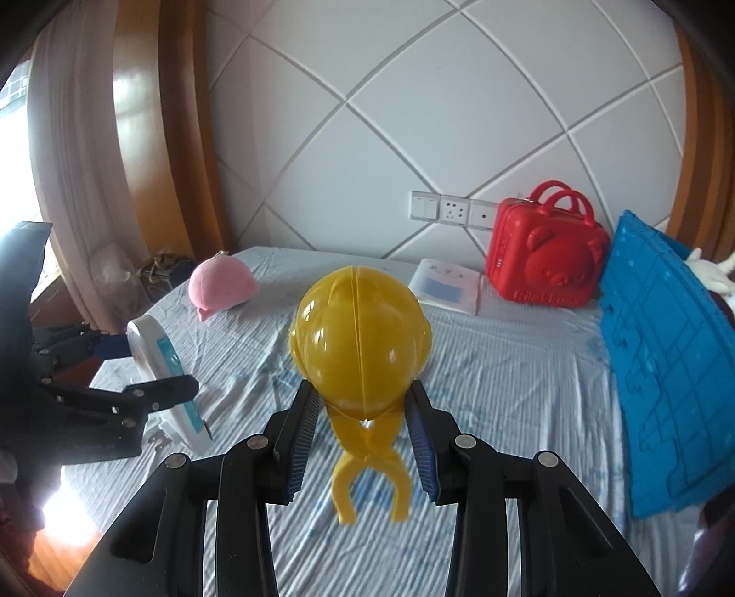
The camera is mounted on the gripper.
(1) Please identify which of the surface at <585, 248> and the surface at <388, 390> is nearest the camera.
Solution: the surface at <388, 390>
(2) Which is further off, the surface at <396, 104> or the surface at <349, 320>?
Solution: the surface at <396, 104>
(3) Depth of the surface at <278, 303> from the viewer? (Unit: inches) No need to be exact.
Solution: 25 inches
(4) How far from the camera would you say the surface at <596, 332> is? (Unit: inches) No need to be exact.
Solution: 21 inches
